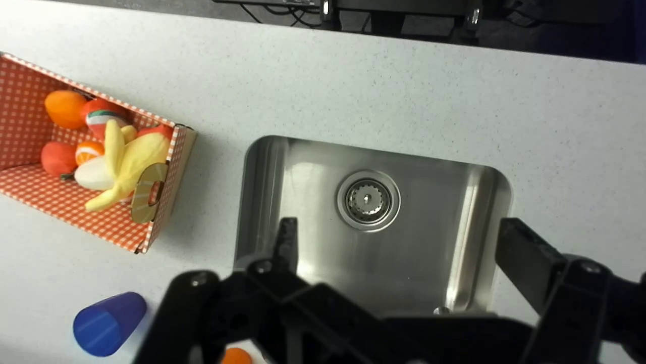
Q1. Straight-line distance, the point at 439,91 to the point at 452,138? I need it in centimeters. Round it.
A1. 7 cm

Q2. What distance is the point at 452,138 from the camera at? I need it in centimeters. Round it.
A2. 51 cm

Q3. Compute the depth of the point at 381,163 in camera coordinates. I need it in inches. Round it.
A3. 27 in

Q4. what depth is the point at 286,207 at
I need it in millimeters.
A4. 706 mm

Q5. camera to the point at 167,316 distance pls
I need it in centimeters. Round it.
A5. 9 cm

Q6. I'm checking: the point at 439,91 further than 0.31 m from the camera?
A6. yes

